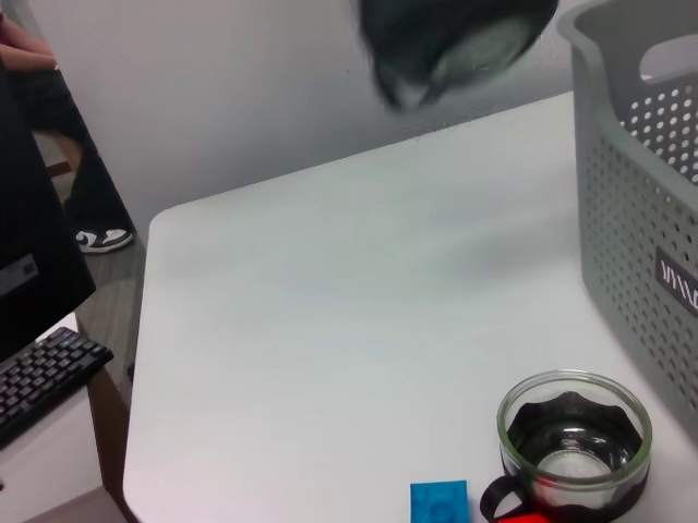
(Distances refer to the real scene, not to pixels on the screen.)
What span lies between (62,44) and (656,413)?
64.5 centimetres

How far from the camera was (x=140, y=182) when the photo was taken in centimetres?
79.0

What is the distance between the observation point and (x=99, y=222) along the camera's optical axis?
216.9cm

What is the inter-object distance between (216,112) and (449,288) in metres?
0.377

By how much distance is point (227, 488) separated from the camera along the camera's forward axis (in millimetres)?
412

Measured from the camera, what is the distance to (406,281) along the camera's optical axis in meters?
0.542

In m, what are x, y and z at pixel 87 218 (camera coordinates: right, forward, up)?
(-0.882, 2.192, 0.155)

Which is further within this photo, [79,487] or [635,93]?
[79,487]

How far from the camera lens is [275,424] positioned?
0.446 m

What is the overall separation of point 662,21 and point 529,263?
193mm

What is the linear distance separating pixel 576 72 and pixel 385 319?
22.1 cm

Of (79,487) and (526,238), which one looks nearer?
(526,238)

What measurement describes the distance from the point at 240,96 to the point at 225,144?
2.41 inches

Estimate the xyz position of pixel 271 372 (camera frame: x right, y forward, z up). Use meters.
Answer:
(-0.063, 0.489, -0.079)

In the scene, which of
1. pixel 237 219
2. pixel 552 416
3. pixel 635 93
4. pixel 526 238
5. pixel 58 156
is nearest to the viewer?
pixel 552 416

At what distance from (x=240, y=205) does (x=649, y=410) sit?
45.4 cm

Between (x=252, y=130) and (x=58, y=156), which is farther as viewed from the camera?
(x=58, y=156)

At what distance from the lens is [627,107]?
46.6 cm

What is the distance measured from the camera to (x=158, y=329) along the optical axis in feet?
1.835

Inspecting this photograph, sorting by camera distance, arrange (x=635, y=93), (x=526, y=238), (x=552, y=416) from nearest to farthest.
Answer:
(x=552, y=416), (x=635, y=93), (x=526, y=238)

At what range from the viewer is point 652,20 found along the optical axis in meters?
0.431

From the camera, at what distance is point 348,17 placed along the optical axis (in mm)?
710

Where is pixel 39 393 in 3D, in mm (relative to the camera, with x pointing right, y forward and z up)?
(-378, 799, -154)
